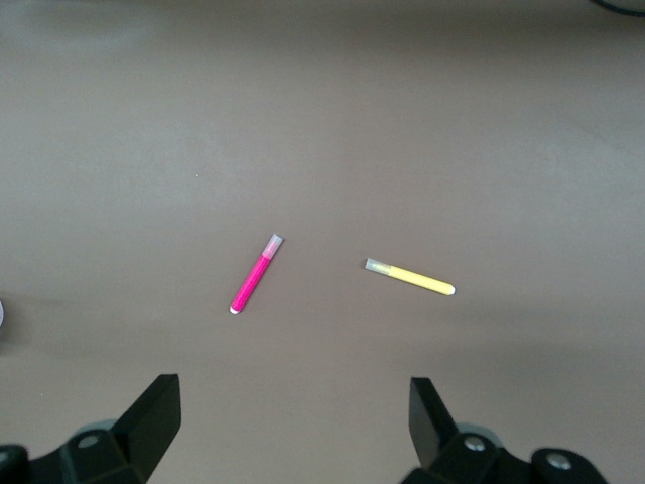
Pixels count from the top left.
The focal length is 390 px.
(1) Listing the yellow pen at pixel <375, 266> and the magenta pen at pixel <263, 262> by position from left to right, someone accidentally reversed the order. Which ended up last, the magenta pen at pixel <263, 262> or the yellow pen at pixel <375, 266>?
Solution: The magenta pen.
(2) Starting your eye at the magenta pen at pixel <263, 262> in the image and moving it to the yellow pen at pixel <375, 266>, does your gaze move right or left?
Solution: Right.
